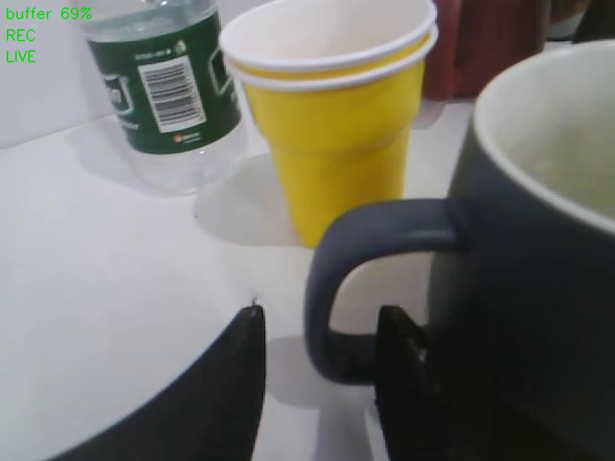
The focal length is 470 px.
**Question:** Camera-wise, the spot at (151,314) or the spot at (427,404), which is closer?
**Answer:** The spot at (427,404)

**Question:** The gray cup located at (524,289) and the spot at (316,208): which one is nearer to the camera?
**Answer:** The gray cup located at (524,289)

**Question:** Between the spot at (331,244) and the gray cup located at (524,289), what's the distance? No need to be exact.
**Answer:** 0.04 meters

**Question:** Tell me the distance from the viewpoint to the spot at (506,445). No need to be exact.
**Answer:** 0.06 meters

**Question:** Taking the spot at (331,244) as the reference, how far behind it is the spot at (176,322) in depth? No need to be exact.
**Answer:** 0.06 meters

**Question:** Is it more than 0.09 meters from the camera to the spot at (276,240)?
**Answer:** Yes

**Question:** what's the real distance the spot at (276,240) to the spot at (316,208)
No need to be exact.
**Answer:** 0.03 meters

